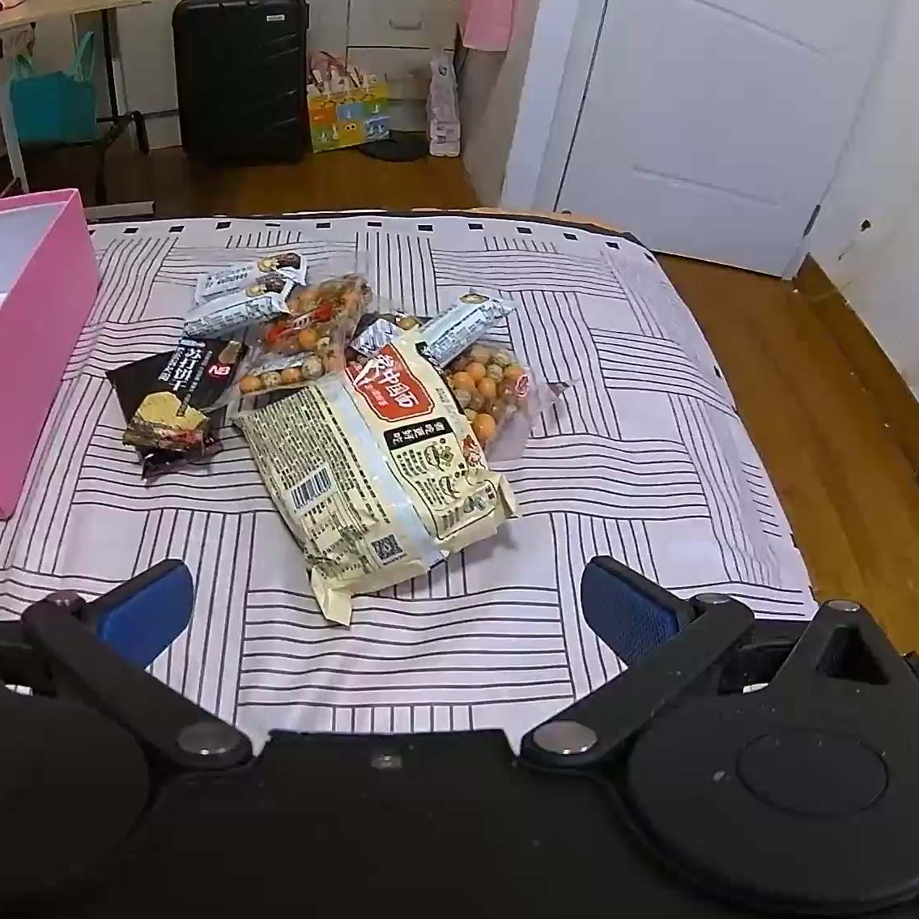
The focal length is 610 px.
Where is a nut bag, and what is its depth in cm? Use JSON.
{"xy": [373, 467], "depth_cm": 33.7}
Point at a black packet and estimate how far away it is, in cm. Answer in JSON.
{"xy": [166, 394], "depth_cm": 41.1}
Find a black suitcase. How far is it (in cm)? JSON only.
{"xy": [238, 40], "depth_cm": 132.0}
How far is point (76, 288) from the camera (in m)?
0.480
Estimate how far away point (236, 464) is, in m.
0.405
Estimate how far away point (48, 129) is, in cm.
126.8
